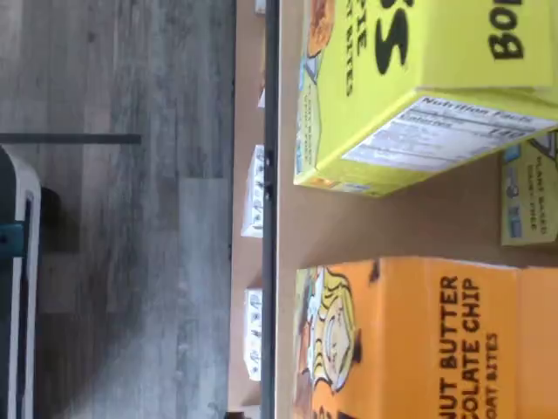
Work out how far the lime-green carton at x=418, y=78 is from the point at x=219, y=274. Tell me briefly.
About 87.4 cm.
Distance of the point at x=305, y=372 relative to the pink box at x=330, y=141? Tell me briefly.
I'd need a view that shows the pink box, and this one doesn't.
